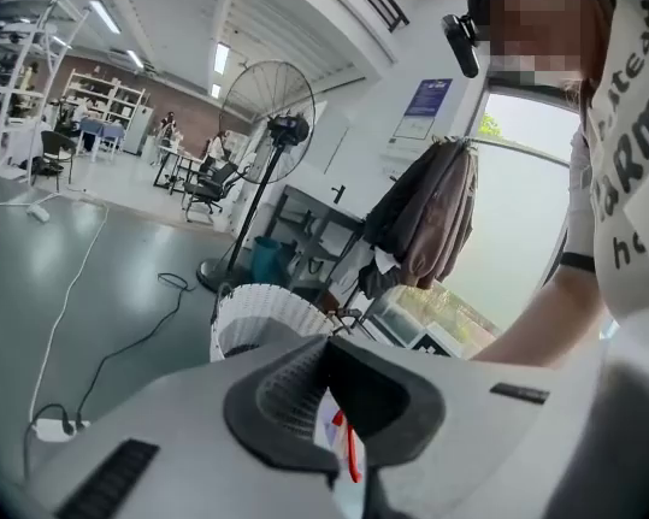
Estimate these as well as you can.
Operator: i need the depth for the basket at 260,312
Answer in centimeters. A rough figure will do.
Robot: 65 cm
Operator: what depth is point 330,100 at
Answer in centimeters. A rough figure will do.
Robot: 207 cm
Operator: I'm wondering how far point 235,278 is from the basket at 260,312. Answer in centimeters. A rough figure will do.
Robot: 62 cm
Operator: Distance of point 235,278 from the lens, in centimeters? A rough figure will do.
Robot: 115 cm
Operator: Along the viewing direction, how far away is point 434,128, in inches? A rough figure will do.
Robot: 39 in
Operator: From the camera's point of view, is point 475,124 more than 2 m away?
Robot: nope
